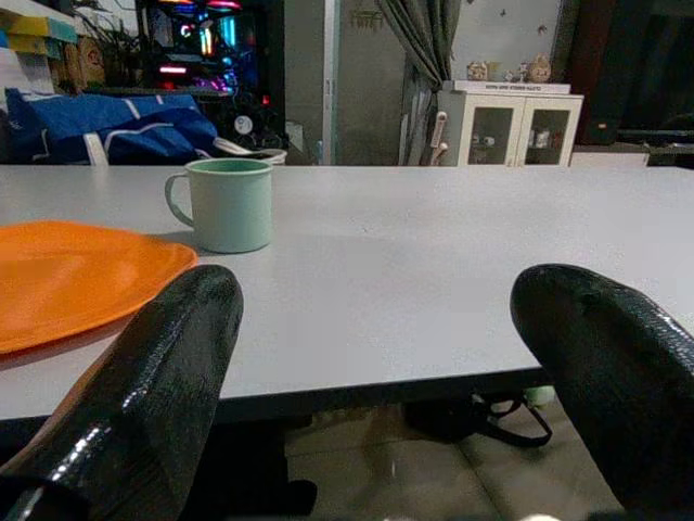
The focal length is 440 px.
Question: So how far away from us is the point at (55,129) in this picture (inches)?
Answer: 31.3 inches

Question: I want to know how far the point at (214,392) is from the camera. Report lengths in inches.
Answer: 3.3 inches

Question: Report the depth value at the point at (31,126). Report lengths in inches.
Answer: 31.8 inches

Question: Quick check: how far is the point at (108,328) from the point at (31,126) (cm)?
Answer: 72.4 centimeters

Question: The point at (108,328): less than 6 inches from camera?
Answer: No

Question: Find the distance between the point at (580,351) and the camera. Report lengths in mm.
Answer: 80 millimeters

